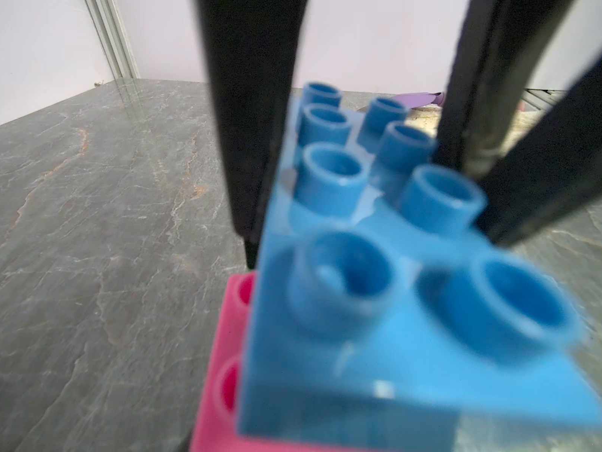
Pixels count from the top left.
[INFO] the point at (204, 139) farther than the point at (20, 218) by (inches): 4
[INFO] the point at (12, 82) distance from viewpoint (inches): 13
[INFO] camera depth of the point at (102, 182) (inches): 8
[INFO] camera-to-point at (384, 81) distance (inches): 17
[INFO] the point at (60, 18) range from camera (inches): 15
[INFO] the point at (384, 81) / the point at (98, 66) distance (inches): 21
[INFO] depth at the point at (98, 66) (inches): 18
